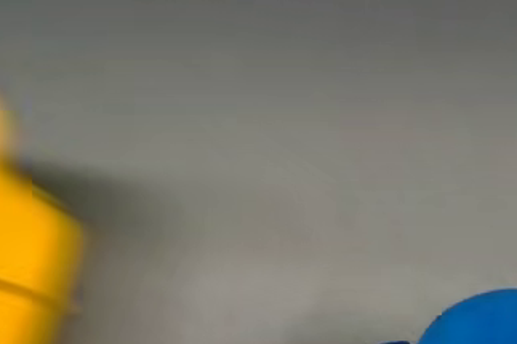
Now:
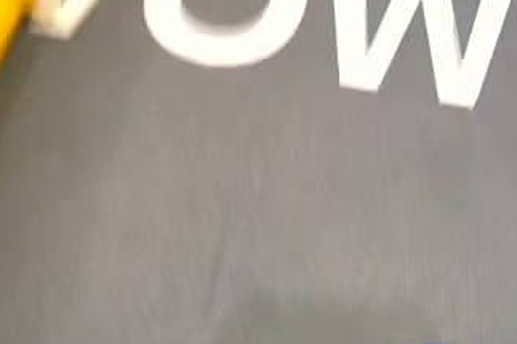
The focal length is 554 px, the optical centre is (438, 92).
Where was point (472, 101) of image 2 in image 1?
out of view
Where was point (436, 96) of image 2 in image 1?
out of view
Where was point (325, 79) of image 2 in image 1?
out of view
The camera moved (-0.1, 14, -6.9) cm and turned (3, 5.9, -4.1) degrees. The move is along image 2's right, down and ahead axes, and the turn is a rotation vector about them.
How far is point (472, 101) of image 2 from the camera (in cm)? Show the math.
Same point in image 1: out of view, so can't triangulate
Depth ~ 15.8 cm
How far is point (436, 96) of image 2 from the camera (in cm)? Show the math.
Same point in image 1: out of view, so can't triangulate
Depth ~ 15.7 cm
